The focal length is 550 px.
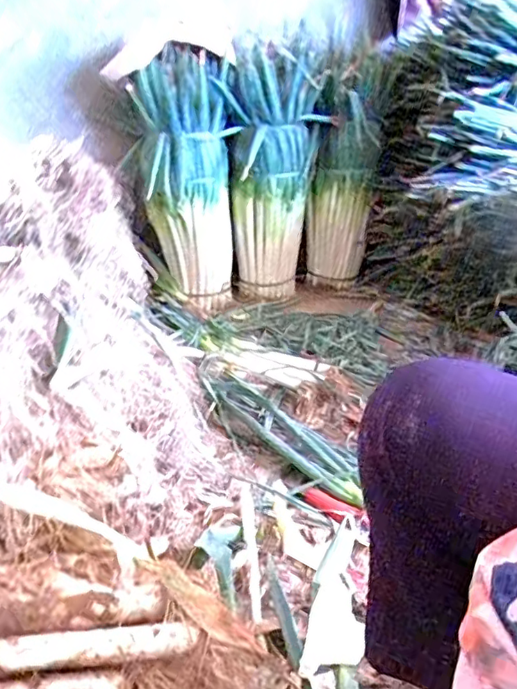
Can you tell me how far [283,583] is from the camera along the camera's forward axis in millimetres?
791

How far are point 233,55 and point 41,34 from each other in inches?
21.84

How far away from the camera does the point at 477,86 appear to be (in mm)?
1533

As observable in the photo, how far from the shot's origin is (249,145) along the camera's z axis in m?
1.68

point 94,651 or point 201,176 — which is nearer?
point 94,651

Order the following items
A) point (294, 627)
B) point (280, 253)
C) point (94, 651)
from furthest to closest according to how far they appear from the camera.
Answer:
point (280, 253) → point (294, 627) → point (94, 651)

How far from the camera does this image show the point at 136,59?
1.61 meters

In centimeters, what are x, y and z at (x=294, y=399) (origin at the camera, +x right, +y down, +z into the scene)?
(8.5, 12.7, 127.6)

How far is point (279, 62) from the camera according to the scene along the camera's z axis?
1562 millimetres

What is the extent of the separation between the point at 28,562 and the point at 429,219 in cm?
151.6

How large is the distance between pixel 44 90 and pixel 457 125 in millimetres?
1223

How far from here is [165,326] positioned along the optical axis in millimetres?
1568

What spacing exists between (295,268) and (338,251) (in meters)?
0.18

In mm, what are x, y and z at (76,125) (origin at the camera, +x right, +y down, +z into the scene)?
(-557, -669, 1678)

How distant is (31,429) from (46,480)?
64 millimetres

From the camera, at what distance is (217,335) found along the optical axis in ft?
5.02

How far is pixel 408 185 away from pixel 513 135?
0.31 metres

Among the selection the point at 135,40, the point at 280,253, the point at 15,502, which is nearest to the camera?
the point at 15,502

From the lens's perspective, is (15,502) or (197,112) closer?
(15,502)

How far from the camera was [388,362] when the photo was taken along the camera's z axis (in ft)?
4.89

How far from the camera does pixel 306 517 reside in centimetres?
90.6

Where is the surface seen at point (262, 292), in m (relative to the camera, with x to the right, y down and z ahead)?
(0.013, -0.181, 1.919)

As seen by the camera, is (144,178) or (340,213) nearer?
(144,178)
